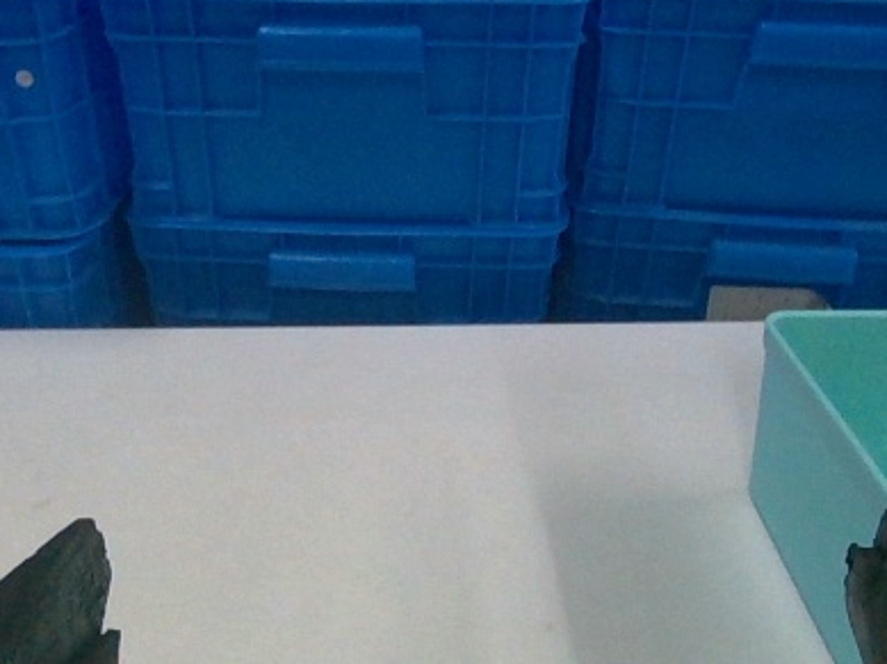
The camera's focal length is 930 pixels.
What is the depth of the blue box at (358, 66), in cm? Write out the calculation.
True size ≈ 29.2 cm
Edges: (118, 64), (572, 69)
Size in the image = √((572 − 118)² + (69 − 64)²) = 454 px
Distance = focal length × true size / size in the image = 930 × 29.2 / 454 = 59.8 cm
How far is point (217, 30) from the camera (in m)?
0.577
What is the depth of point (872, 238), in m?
0.672
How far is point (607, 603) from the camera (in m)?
0.419
